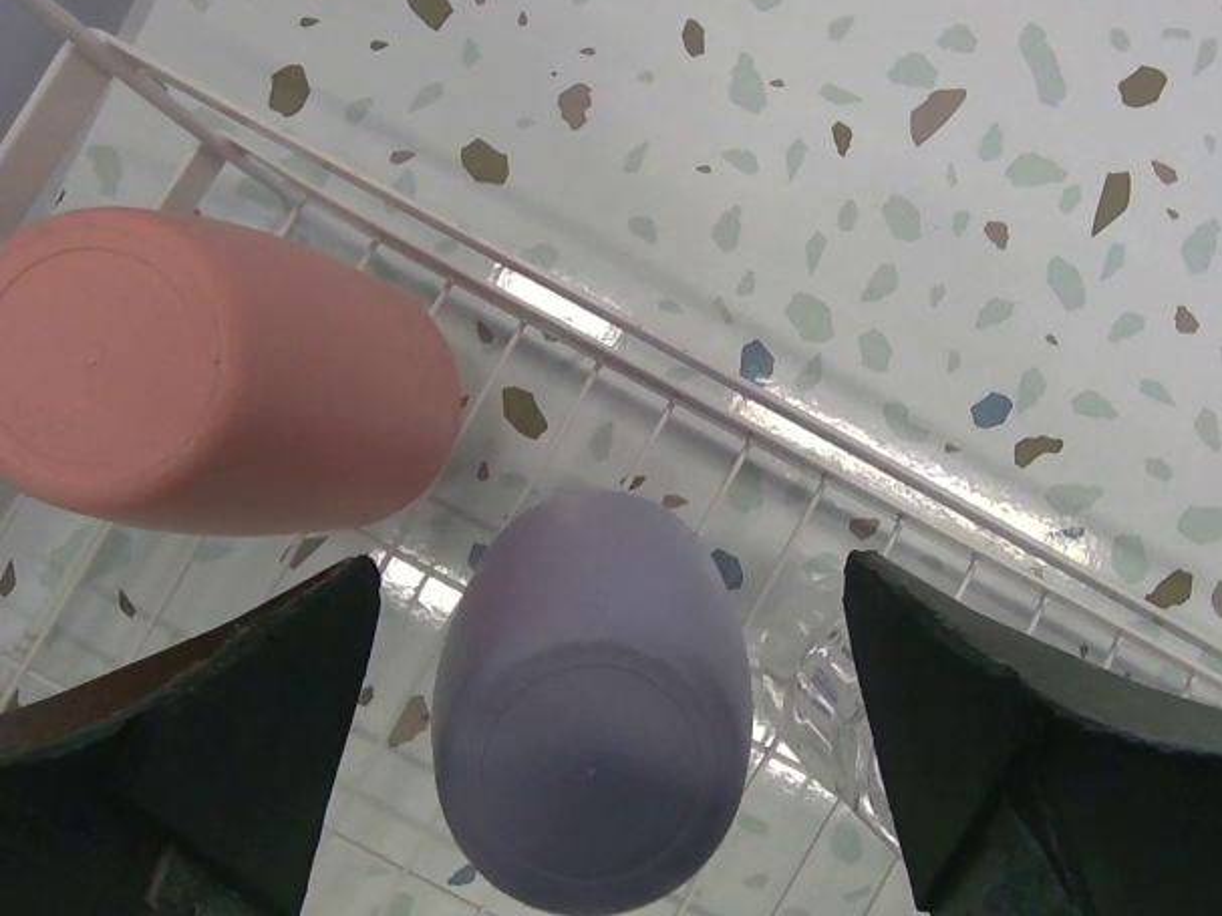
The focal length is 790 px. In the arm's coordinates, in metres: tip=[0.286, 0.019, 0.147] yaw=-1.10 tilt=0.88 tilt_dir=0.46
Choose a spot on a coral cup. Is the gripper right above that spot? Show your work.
Coral cup: at (204, 373)
Going straight down, the gripper lands at: (614, 565)
Error right in the image ~ -0.069 m
Error up in the image ~ 0.035 m
Image right, in the arm's axes = (cos(yaw), sin(yaw)) = (cos(-1.10), sin(-1.10)) = (0.454, -0.891)
Image up, in the arm's axes = (-sin(yaw), cos(yaw)) = (0.891, 0.454)
Move = error right * image right + error up * image up = -0.069 * (0.454, -0.891) + 0.035 * (0.891, 0.454) = (0.000, 0.077) m
Goal = tip + move = (0.286, 0.019) + (0.000, 0.077) = (0.286, 0.096) m
Length of the move = sqrt(0.000**2 + 0.077**2) = 0.077 m
Lined up (within 0.02 m)? 0.077 >= 0.02, so no
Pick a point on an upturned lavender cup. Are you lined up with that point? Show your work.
Upturned lavender cup: at (588, 705)
Going straight down, the gripper lands at: (614, 565)
Error right in the image ~ -0.004 m
Error up in the image ~ -0.021 m
Image right, in the arm's axes = (cos(yaw), sin(yaw)) = (cos(-1.10), sin(-1.10)) = (0.454, -0.891)
Image up, in the arm's axes = (-sin(yaw), cos(yaw)) = (0.891, 0.454)
Move = error right * image right + error up * image up = -0.004 * (0.454, -0.891) + (-0.021) * (0.891, 0.454) = (-0.021, -0.006) m
Goal = tip + move = (0.286, 0.019) + (-0.021, -0.006) = (0.265, 0.013) m
Length of the move = sqrt((-0.021)**2 + (-0.006)**2) = 0.022 m
Lined up (within 0.02 m)? 0.022 >= 0.02, so no
